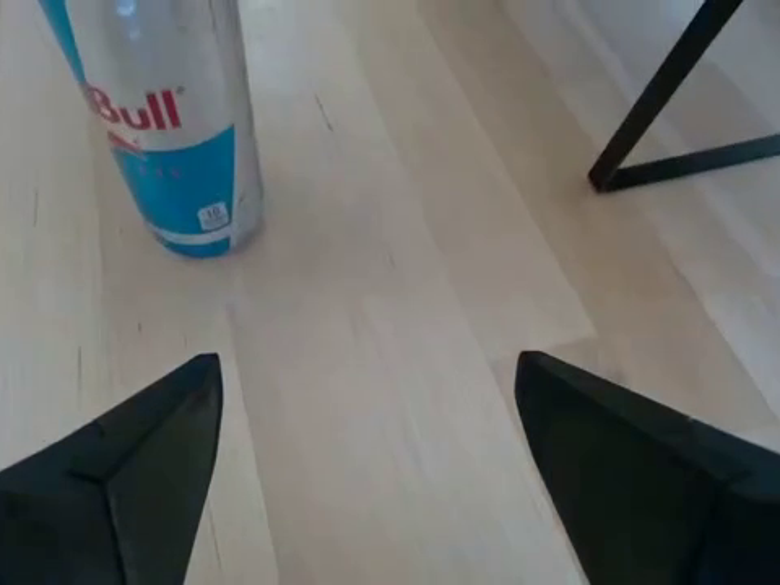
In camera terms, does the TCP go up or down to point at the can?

up

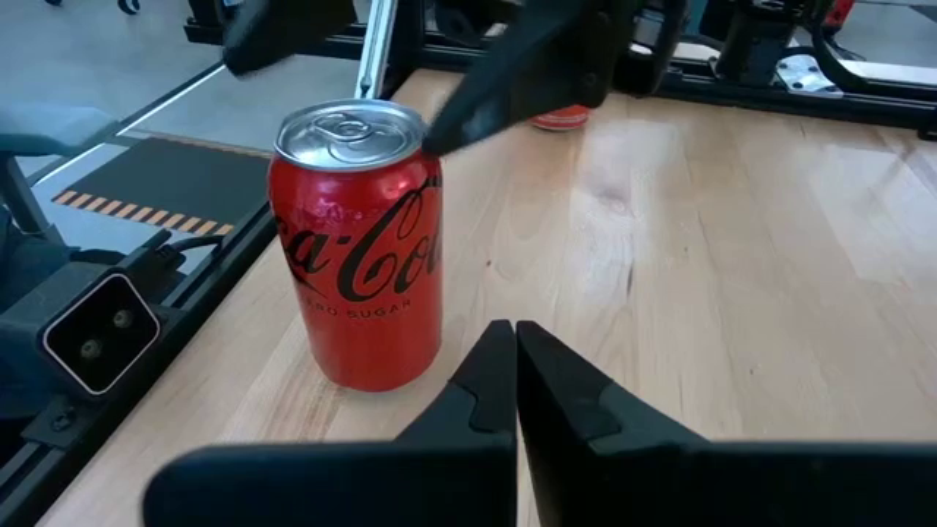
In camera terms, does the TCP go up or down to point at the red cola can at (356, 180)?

up

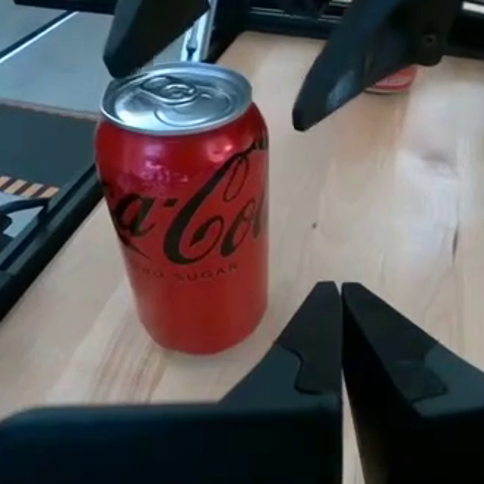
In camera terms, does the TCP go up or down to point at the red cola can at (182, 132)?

up

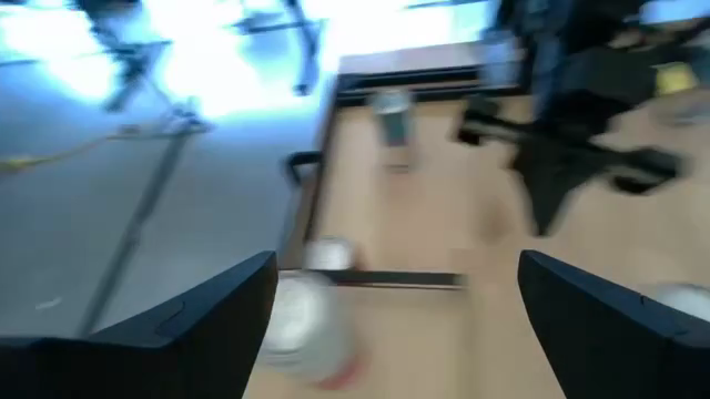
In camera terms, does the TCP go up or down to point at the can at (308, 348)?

down

